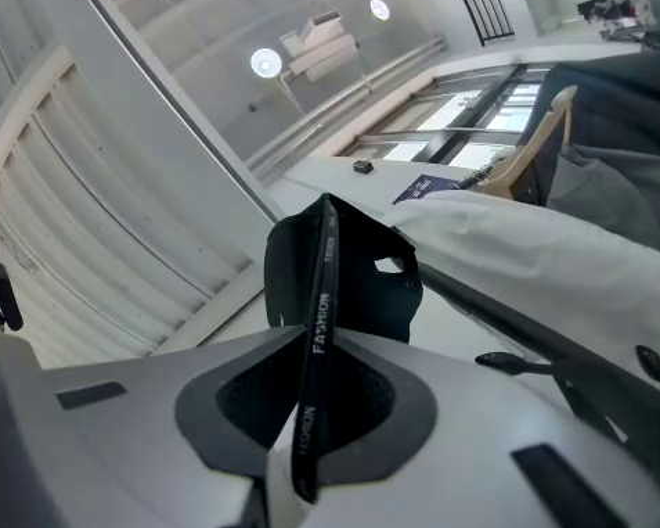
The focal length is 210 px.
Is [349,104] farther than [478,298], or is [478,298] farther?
[349,104]

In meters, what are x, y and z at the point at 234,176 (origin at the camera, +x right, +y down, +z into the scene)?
(-0.594, -0.530, 1.142)

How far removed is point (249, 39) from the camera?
239.8 cm

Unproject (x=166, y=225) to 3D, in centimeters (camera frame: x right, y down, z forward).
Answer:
(-103.0, -21.2, 108.9)

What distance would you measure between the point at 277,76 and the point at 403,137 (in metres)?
2.56

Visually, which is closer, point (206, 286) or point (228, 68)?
point (206, 286)

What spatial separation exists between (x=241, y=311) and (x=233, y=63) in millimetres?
4337

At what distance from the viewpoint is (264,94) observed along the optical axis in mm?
3098

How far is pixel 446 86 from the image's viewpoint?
9.522 feet

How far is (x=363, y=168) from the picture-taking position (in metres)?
1.61

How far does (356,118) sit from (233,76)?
249.5 centimetres

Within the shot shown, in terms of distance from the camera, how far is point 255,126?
333.8cm

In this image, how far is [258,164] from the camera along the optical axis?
3.05m

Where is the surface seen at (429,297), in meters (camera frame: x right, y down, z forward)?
(0.388, 0.137, 0.793)

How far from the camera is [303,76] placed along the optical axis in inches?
114.98

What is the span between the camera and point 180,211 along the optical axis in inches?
43.02

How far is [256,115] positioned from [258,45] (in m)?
1.46

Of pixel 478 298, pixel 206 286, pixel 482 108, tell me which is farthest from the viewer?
pixel 482 108

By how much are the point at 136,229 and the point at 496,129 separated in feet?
9.92

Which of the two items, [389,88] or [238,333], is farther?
[389,88]

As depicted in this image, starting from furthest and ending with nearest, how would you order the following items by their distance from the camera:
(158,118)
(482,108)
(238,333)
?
(482,108) → (238,333) → (158,118)

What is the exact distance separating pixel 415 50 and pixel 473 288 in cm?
581.5

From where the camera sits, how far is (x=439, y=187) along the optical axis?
104.6 centimetres
